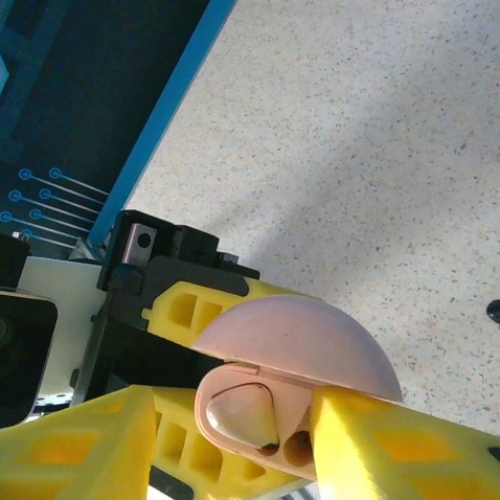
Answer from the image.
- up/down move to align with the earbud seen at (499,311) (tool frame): down: 8.8 centimeters
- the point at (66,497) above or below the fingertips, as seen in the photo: below
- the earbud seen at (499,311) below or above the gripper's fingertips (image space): above
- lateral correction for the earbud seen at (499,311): right: 18.7 centimeters
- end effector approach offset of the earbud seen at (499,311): 16.6 centimeters
